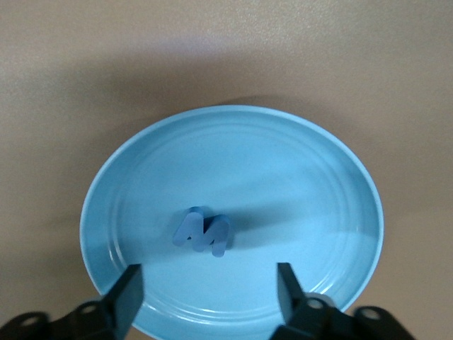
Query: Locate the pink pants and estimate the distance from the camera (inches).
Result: No pink pants in view.
Query: round sky-blue plate visible?
Result: Yes.
